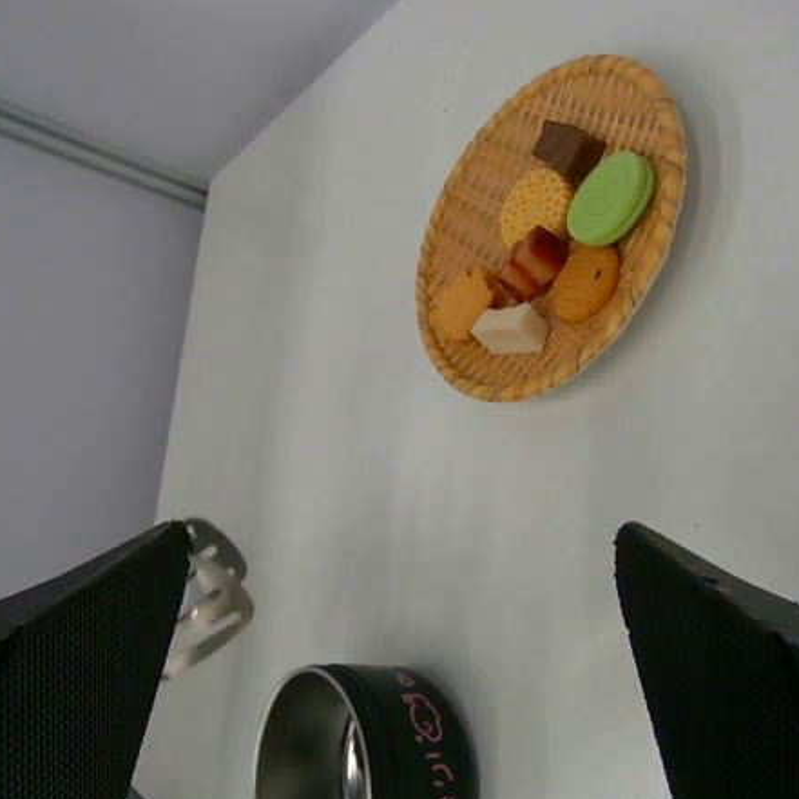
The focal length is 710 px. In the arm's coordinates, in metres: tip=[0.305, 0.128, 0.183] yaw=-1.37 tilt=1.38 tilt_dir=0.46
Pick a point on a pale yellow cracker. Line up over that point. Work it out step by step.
Pale yellow cracker: at (542, 194)
Where the gripper would land: (792, 608)
Error right in the picture ≈ -0.074 m
Error up in the picture ≈ 0.215 m
Picture right, in the arm's axes = (cos(yaw), sin(yaw)) = (cos(-1.37), sin(-1.37)) = (0.199, -0.980)
Picture up, in the arm's axes = (-sin(yaw), cos(yaw)) = (0.980, 0.199)
Move = error right × picture right + error up × picture up = -0.074 × (0.199, -0.980) + 0.215 × (0.980, 0.199) = (0.196, 0.115) m
Target = tip + move = (0.305, 0.128) + (0.196, 0.115) = (0.501, 0.243) m
Distance to move = √(0.196² + 0.115²) = 0.227 m
Lined up already (within 0.02 m)? 0.227 ≥ 0.02, so no
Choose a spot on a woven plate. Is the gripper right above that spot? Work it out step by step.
Woven plate: at (609, 96)
Where the gripper would land: (792, 608)
Error right in the picture ≈ -0.028 m
Error up in the picture ≈ 0.245 m
Picture right, in the arm's axes = (cos(yaw), sin(yaw)) = (cos(-1.37), sin(-1.37)) = (0.199, -0.980)
Picture up, in the arm's axes = (-sin(yaw), cos(yaw)) = (0.980, 0.199)
Move = error right × picture right + error up × picture up = -0.028 × (0.199, -0.980) + 0.245 × (0.980, 0.199) = (0.235, 0.076) m
Target = tip + move = (0.305, 0.128) + (0.235, 0.076) = (0.540, 0.204) m
Distance to move = √(0.235² + 0.076²) = 0.247 m
Lined up (within 0.02 m)? 0.247 ≥ 0.02, so no
